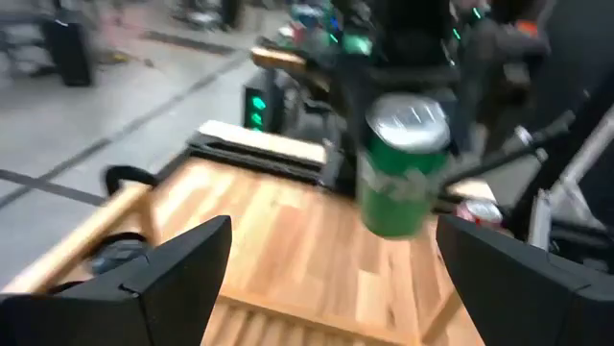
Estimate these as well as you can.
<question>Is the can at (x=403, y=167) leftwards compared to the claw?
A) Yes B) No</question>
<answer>B</answer>
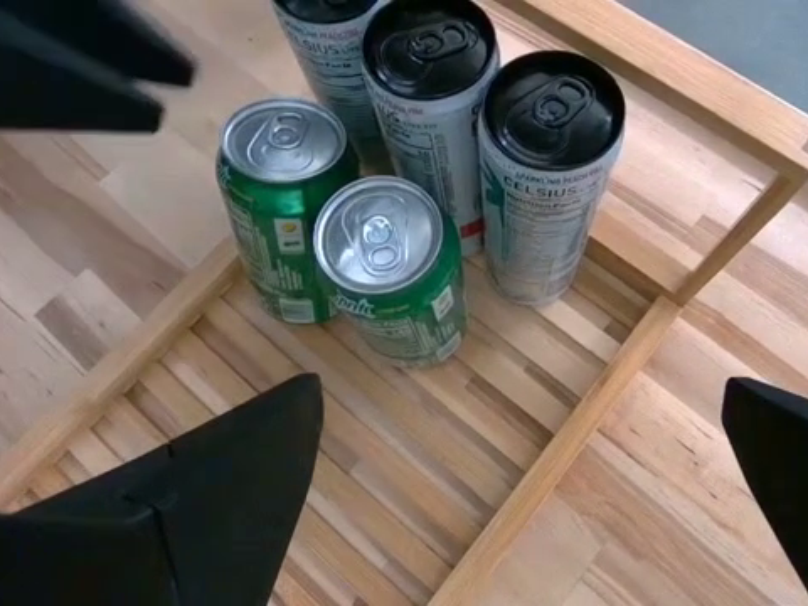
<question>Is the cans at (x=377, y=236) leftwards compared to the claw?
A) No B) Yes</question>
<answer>B</answer>
